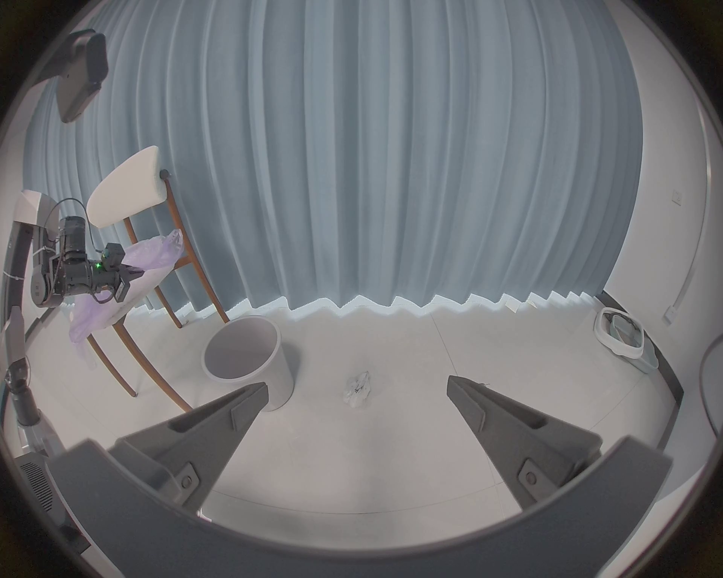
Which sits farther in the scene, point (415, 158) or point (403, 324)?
point (403, 324)

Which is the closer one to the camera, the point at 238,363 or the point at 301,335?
the point at 238,363

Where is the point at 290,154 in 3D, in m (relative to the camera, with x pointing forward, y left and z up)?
(0.561, 0.238, 0.463)

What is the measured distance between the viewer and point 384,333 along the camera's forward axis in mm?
805

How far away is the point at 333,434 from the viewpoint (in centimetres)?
47.7

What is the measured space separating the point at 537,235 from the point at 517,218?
0.153 meters

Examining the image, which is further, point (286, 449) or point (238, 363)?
point (238, 363)

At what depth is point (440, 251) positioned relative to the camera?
0.752 m

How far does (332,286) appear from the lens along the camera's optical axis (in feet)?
2.814

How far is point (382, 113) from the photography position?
488 millimetres

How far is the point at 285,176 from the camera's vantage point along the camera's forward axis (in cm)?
58.8

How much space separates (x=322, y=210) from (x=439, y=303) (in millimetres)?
708

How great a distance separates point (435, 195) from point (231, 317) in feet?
3.469

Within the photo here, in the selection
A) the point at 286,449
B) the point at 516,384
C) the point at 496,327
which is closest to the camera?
the point at 286,449

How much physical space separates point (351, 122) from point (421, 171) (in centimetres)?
29.1

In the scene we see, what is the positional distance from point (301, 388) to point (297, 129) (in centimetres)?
87.5

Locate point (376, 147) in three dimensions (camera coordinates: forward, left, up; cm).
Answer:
(56.5, -5.1, 47.7)

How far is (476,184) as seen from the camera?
0.614 metres

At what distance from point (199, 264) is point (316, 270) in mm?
485

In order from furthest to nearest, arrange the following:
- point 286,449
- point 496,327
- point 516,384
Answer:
point 496,327 → point 516,384 → point 286,449

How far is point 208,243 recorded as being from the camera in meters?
0.699

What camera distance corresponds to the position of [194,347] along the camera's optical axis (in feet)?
2.304

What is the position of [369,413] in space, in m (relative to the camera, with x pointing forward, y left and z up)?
(0.531, -0.025, -0.372)
